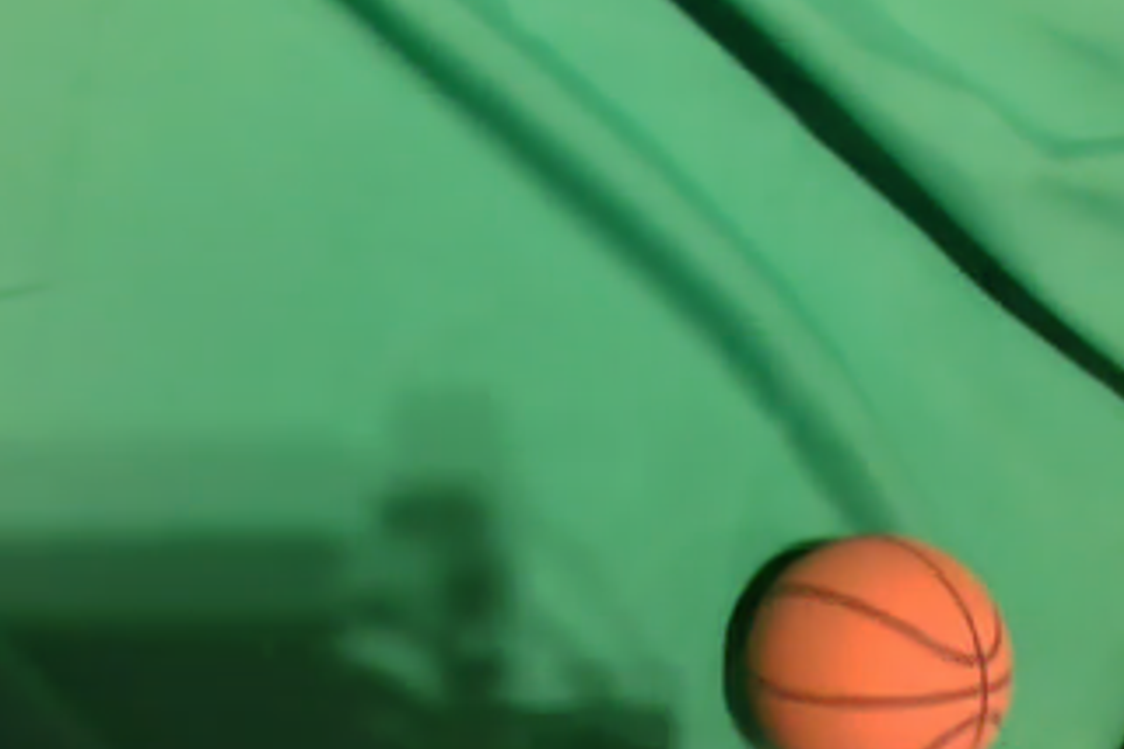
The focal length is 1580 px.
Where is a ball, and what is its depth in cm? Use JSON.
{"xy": [877, 628], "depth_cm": 34.9}
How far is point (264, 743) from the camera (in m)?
0.352
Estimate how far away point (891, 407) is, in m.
0.397
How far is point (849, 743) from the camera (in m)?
0.349
